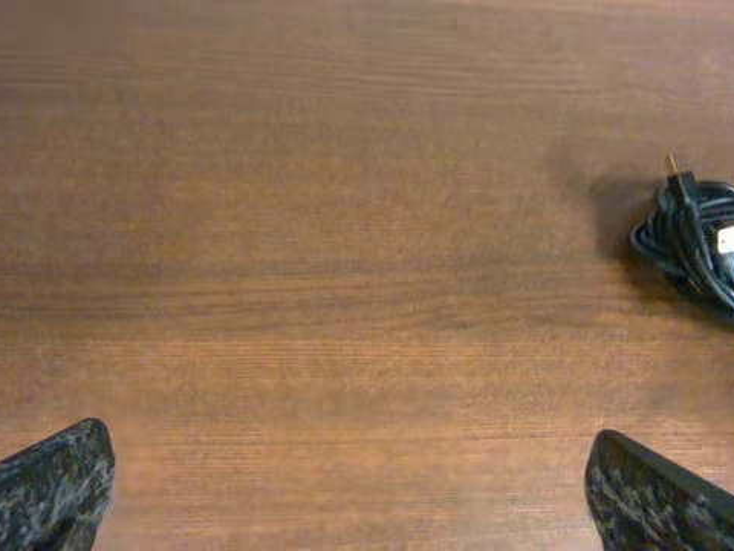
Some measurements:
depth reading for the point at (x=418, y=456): 26.4 centimeters
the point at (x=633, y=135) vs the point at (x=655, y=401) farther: the point at (x=633, y=135)
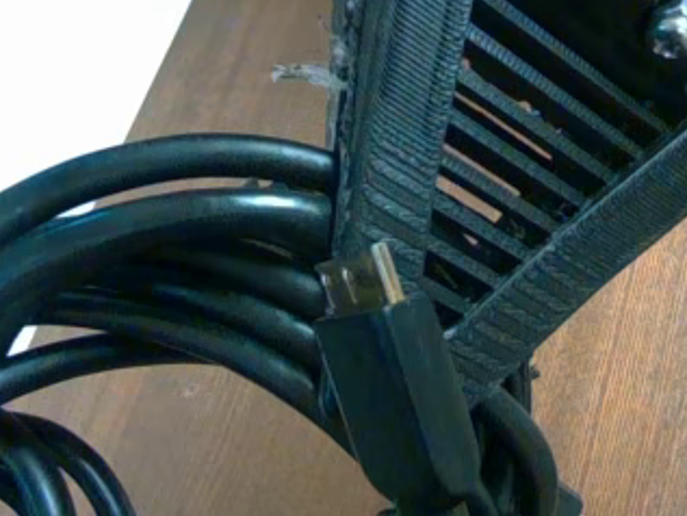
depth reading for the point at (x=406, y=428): 7.7 centimeters
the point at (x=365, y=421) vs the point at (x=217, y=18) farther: the point at (x=217, y=18)
